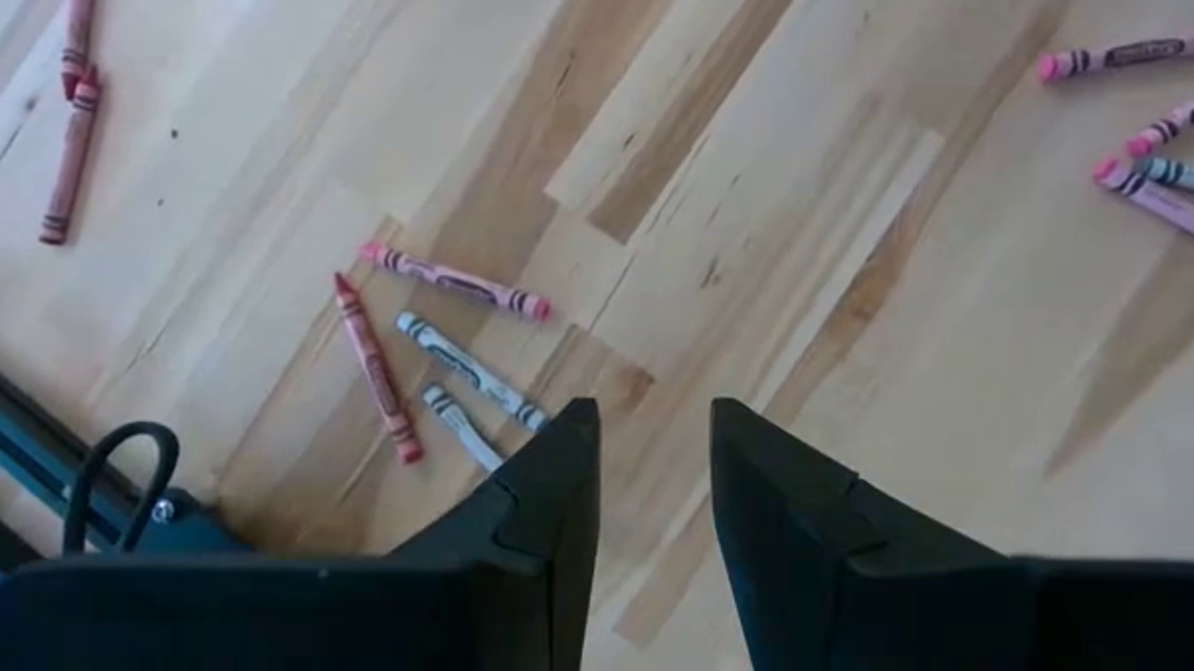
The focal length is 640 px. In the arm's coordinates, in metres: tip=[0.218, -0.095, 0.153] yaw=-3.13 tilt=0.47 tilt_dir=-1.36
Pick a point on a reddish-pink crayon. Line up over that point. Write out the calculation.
Reddish-pink crayon: at (525, 303)
Going straight down, the gripper lands at: (666, 408)
Offset right in the image ≈ -0.060 m
Offset up in the image ≈ 0.046 m
Image right, in the arm's axes = (cos(yaw), sin(yaw)) = (cos(-3.13), sin(-3.13)) = (-1.000, -0.012)
Image up, in the arm's axes = (-sin(yaw), cos(yaw)) = (0.012, -1.000)
Move = offset right · image right + offset up · image up = -0.060 · (-1.000, -0.012) + 0.046 · (0.012, -1.000) = (0.061, -0.045) m
Goal = tip + move = (0.218, -0.095) + (0.061, -0.045) = (0.279, -0.140) m
Length of the move = √(0.061² + (-0.045)²) = 0.076 m
Lined up already (within 0.02 m)? 0.076 ≥ 0.02, so no
